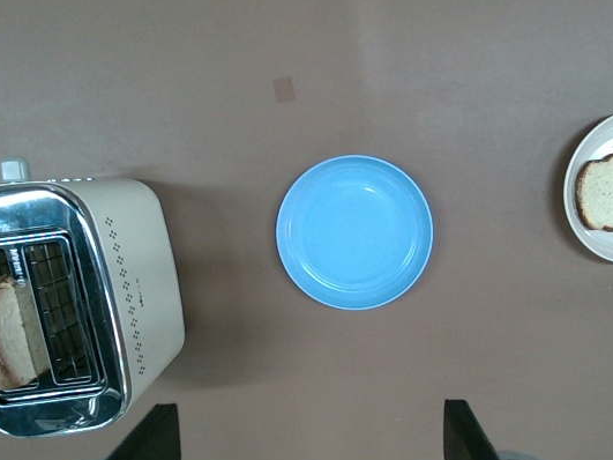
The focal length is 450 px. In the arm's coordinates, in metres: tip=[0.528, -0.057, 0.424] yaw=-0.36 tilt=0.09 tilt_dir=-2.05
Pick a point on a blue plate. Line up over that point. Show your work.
Blue plate: at (354, 231)
Where the gripper would land: (338, 231)
Error right in the image: about 0.022 m
Error up in the image: about 0.000 m
Image right, in the arm's axes = (cos(yaw), sin(yaw)) = (cos(-0.36), sin(-0.36)) = (0.936, -0.352)
Image up, in the arm's axes = (-sin(yaw), cos(yaw)) = (0.352, 0.936)
Move = error right * image right + error up * image up = 0.022 * (0.936, -0.352) + 0.000 * (0.352, 0.936) = (0.021, -0.008) m
New position = tip + move = (0.528, -0.057) + (0.021, -0.008) = (0.549, -0.065) m
Distance to move = sqrt(0.021^2 + (-0.008)^2) = 0.022 m
Lined up already (within 0.02 m)? 0.022 >= 0.02, so no
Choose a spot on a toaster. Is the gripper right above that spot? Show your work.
Toaster: at (137, 272)
Where the gripper would land: (338, 231)
Error right in the image: about -0.214 m
Error up in the image: about -0.023 m
Image right, in the arm's axes = (cos(yaw), sin(yaw)) = (cos(-0.36), sin(-0.36)) = (0.936, -0.352)
Image up, in the arm's axes = (-sin(yaw), cos(yaw)) = (0.352, 0.936)
Move = error right * image right + error up * image up = -0.214 * (0.936, -0.352) + (-0.023) * (0.352, 0.936) = (-0.208, 0.054) m
New position = tip + move = (0.528, -0.057) + (-0.208, 0.054) = (0.320, -0.003) m
Distance to move = sqrt((-0.208)^2 + 0.054^2) = 0.215 m
Lined up (within 0.02 m)? 0.215 >= 0.02, so no
